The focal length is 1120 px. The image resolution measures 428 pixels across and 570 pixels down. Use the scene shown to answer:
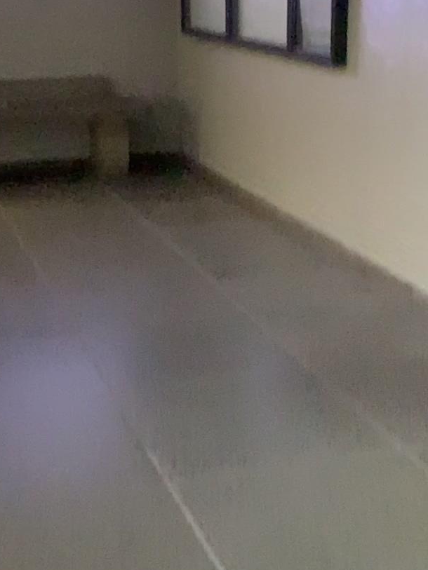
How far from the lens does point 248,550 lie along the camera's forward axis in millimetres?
2668

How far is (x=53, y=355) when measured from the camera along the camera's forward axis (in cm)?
393

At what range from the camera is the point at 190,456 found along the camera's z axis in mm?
3166

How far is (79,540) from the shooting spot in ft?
8.91

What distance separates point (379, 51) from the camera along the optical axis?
181 inches

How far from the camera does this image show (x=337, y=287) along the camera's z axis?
15.4ft

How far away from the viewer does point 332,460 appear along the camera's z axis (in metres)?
3.13
